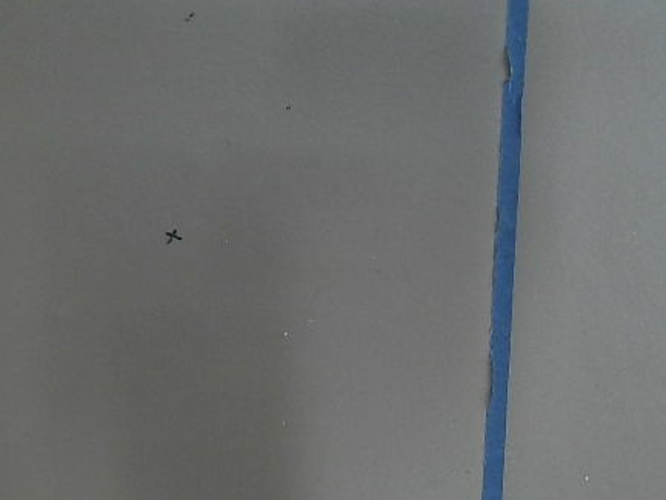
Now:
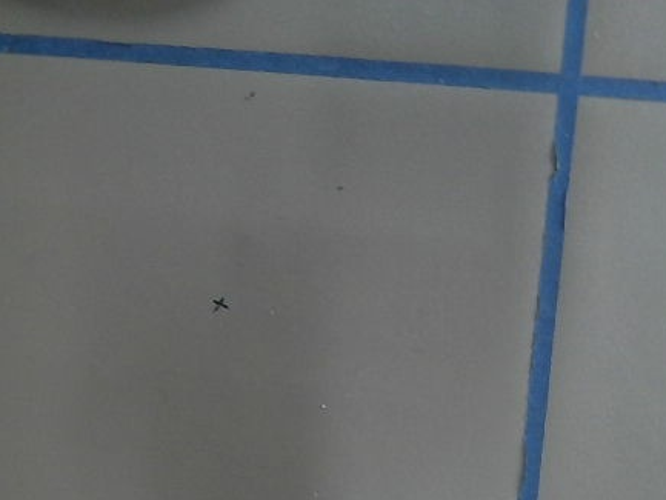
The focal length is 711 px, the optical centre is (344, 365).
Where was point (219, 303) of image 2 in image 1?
[172, 236]
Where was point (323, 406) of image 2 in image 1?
[286, 334]
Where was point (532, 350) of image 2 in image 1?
[494, 263]
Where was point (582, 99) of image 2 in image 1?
[533, 0]
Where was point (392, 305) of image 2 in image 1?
[350, 225]
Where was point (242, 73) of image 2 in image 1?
out of view
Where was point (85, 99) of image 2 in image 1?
[20, 29]
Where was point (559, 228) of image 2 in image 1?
[515, 135]
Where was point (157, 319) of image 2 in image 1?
[111, 254]
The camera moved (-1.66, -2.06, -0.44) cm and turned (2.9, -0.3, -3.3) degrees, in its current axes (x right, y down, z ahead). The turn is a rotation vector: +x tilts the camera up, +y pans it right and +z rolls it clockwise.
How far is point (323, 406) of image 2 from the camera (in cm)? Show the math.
Match in image 1: (286, 334)
Lens distortion: small
Corrected for the turn = (286, 334) rotated by (-2.9, 0.3, 3.3) degrees = (291, 367)
Shift in y = 367 - 406 = -39 px
Pixels from centre = 367 - 365 = 2 px
Depth = (focal length * move down - pixels from centre * move ahead) / shift = (711 * (-2.06) - 2 * (-0.44)) / (-39) = (-1464.66 - (-0.88)) / (-39) = -1463.78 / (-39) = 37.5 cm
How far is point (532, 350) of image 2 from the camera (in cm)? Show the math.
Match in image 1: (494, 263)
Lens distortion: small
Corrected for the turn = (494, 263) rotated by (-2.9, 0.3, 3.3) degrees = (502, 308)
Shift in y = 308 - 350 = -42 px
Pixels from centre = 308 - 365 = -57 px
Depth = (focal length * move down - pixels from centre * move ahead) / shift = (711 * (-2.06) - (-57) * (-0.44)) / (-42) = (-1464.66 - 25.08) / (-42) = -1489.74 / (-42) = 35.5 cm
